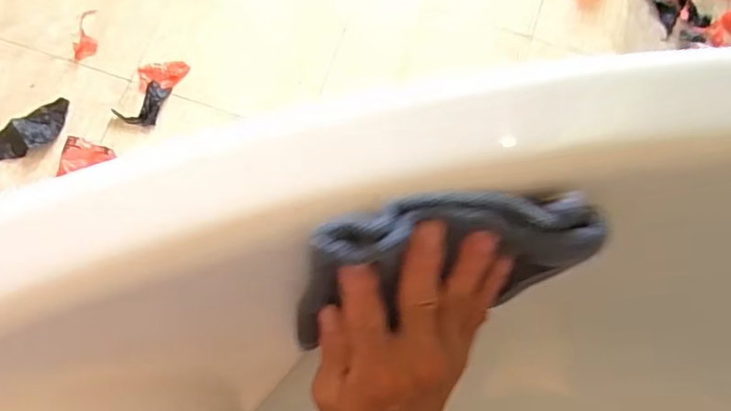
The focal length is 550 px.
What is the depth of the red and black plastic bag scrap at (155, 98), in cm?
88.6
